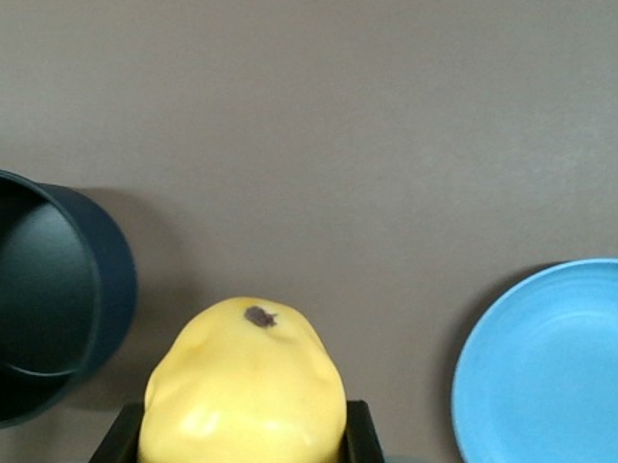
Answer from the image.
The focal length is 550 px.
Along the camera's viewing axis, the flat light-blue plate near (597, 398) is 39.6 centimetres out.
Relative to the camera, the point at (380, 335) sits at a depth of 41.4 centimetres.
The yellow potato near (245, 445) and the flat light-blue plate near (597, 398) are 36.2 centimetres apart.
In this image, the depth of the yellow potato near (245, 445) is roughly 11.5 centimetres.
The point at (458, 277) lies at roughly 40.9 centimetres from the camera.
